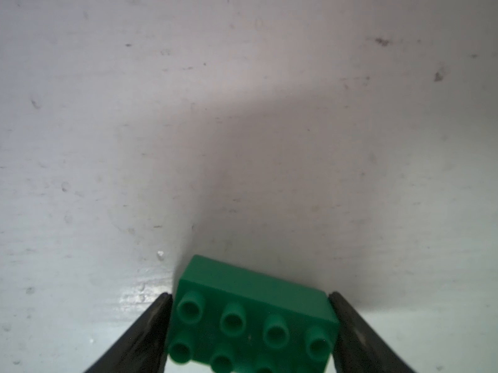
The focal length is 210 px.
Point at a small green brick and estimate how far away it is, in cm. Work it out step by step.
Position in the image: (251, 323)
Edge pixels: (173, 305), (331, 350)
Apparent size = sqrt((331 - 173)**2 + (350 - 305)**2) = 164 px
Real size ~ 6.1 cm
Distance from the camera = focal length * real size / apparent size = 210 * 6.1 / 164 = 7.8 cm
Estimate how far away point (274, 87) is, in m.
0.088
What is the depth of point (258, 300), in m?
0.081
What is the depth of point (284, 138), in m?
0.091
